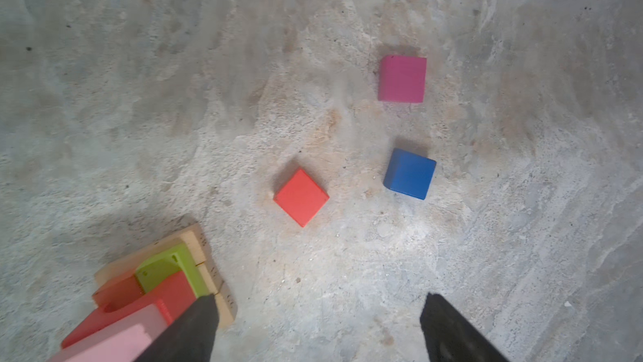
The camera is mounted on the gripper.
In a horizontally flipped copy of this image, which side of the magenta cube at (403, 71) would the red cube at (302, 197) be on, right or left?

right

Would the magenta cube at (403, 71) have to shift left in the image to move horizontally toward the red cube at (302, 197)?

yes

